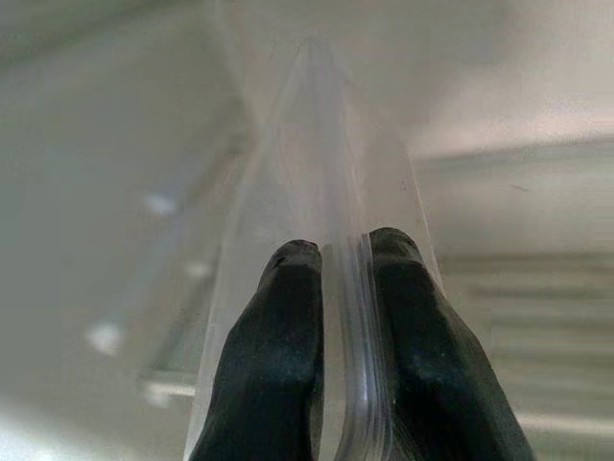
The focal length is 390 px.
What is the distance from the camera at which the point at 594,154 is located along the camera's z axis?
0.31 m

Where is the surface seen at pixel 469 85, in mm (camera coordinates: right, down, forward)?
(126, -109, 300)

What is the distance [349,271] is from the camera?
0.08m

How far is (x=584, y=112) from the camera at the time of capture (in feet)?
0.95

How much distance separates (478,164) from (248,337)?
32.5 centimetres

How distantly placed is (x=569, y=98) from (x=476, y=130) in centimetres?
6.6

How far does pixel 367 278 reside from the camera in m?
0.08

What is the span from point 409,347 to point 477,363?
0.036 ft

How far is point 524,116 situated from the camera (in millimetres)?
303

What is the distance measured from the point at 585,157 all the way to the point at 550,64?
0.09 m

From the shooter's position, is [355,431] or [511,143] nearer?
[355,431]

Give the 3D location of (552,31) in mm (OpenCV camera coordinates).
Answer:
(167, -133, 264)

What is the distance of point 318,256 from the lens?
79mm

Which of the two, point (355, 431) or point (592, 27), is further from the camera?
point (592, 27)

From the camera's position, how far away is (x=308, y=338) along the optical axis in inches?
2.37

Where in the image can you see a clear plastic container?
(321, 173)

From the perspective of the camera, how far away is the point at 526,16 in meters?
0.26

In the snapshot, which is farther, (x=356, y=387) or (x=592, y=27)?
(x=592, y=27)
